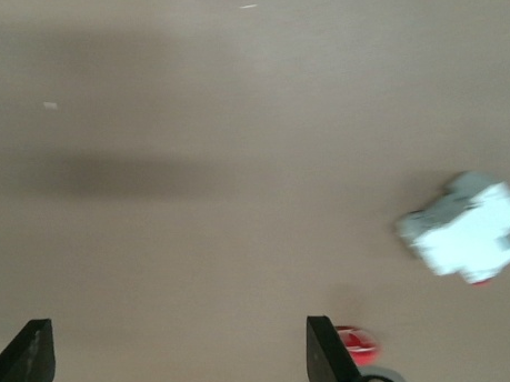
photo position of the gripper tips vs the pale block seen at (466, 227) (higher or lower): lower
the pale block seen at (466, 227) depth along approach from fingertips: 0.166 m
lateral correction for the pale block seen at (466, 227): right
